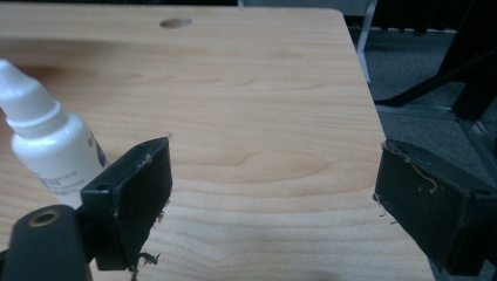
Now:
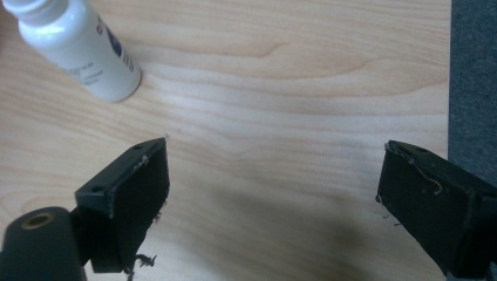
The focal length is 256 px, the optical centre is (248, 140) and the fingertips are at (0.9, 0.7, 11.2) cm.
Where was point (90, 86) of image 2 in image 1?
[66, 195]
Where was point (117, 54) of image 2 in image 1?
[101, 164]
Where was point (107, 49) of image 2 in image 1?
[93, 160]
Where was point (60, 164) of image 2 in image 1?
out of view
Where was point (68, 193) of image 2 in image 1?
out of view
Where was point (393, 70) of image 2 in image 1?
[352, 170]
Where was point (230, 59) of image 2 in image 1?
[208, 168]
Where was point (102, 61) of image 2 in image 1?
[86, 170]
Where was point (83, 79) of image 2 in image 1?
[61, 188]
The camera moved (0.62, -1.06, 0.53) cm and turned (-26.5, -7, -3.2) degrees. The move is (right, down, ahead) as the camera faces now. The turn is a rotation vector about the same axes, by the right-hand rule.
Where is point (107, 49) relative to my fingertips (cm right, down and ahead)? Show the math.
In image 1: (93, 160)
Lens distortion: small
With the camera's turn undone = (93, 160) rotated by (26.5, 7, 3.2) degrees = (125, 31)
Disparity in x = 125 - 107 = 18 px
Pixels from centre = 125 - 248 = -123 px
Depth = (focal length * move right - pixels from centre * move ahead) / disparity = (256 * 0.62 - (-123) * 0.53) / 18 = (158.72 - (-65.19)) / 18 = 223.91 / 18 = 12.4 cm
Right of the camera = (x - centre x) * depth / focal length = (107 - 248) * 12.4 / 256 = -6.8 cm
Down from the camera = (y - centre y) * depth / focal length = (49 - 140) * 12.4 / 256 = -4.4 cm
Offset = (right, down, depth) - fingertips = (-6.8, -4.4, 12.4) - (0.9, 0.7, 11.2) = (-7.7, -5.1, 1.2) cm
Would closing now pinch that exact spot? no
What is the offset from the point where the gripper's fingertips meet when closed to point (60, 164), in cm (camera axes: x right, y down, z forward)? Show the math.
In image 1: out of view, so can't triangulate
Estimated depth: about 14.0 cm
Right of the camera = (x - centre x) * depth / focal length = (60 - 248) * 14.0 / 256 = -10.3 cm
Down from the camera = (y - centre y) * depth / focal length = (164 - 140) * 14.0 / 256 = 1.3 cm
Offset = (right, down, depth) - fingertips = (-10.3, 1.3, 14.0) - (0.9, 0.7, 11.2) = (-11.2, 0.6, 2.8) cm
Would closing now pinch that exact spot? no
